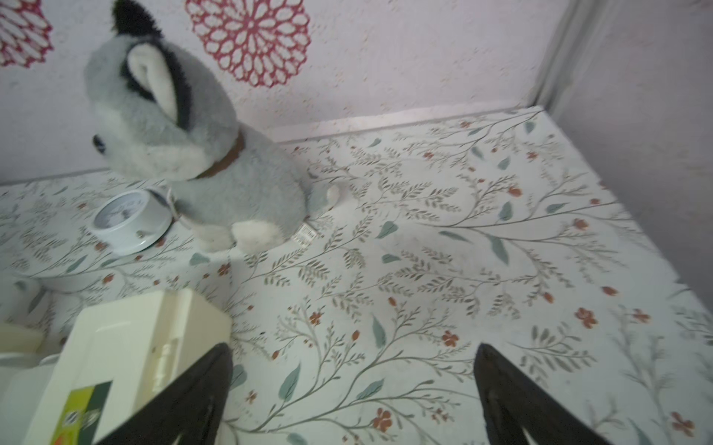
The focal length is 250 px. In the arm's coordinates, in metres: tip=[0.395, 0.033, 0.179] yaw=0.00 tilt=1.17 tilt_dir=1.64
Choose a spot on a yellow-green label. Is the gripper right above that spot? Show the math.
Yellow-green label: pixel (78, 422)
Spot straight below the gripper: (383, 406)
Offset right in the picture ≈ -0.196 m
Offset up in the picture ≈ -0.015 m
Picture right, in the arm's axes = (cos(yaw), sin(yaw)) = (cos(0.00), sin(0.00)) = (1.000, 0.000)
Picture up, in the arm's axes = (-sin(yaw), cos(yaw)) = (0.000, 1.000)
Move = offset right × picture right + offset up × picture up = -0.196 × (1.000, 0.000) + (-0.015) × (0.000, 1.000) = (-0.196, -0.015) m
New position = tip + move = (0.395, 0.033) + (-0.196, -0.015) = (0.199, 0.018) m
Distance to move = √((-0.196)² + (-0.015)²) = 0.197 m
Lined up (within 0.02 m)? 0.197 ≥ 0.02, so no
